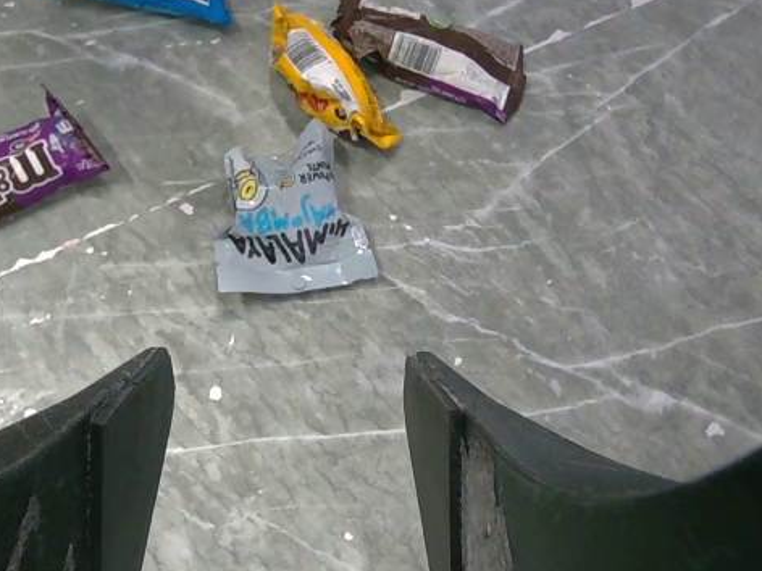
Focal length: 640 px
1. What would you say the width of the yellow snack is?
about 1.6 in
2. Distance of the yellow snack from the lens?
about 14.4 in
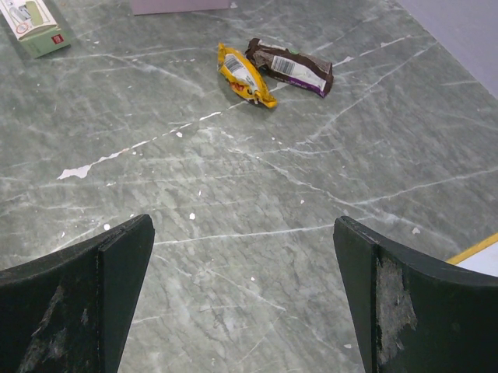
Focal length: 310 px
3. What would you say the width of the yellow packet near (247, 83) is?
about 1.6 in
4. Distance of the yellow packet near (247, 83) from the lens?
about 15.5 in
